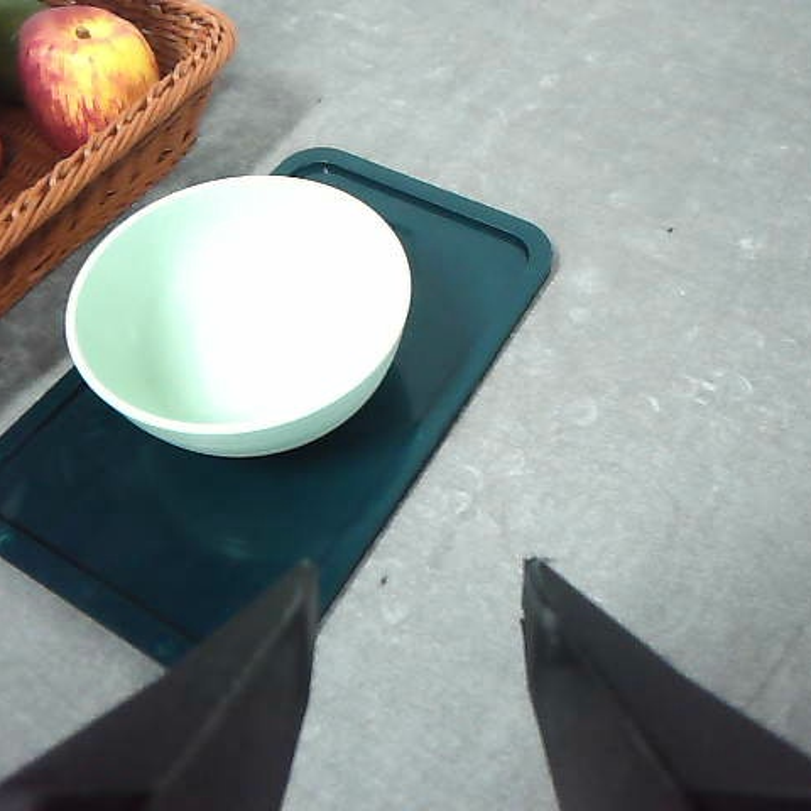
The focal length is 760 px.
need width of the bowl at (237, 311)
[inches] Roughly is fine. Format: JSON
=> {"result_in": 5}
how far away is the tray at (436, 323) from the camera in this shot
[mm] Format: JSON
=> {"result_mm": 367}
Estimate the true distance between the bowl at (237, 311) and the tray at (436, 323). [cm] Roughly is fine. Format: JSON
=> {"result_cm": 9}
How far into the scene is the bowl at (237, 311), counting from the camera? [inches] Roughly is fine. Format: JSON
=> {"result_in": 14}
